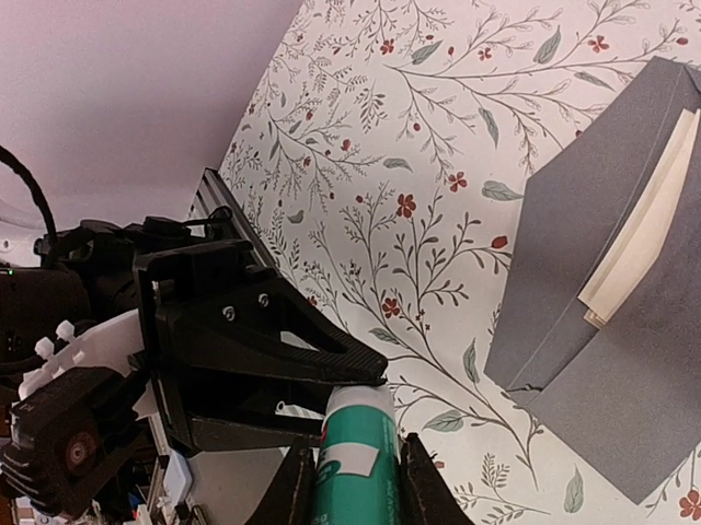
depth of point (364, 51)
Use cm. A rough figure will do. 34 cm
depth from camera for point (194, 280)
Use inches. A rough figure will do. 6 in
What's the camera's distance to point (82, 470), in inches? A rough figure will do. 3 in
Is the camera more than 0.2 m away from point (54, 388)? Nope
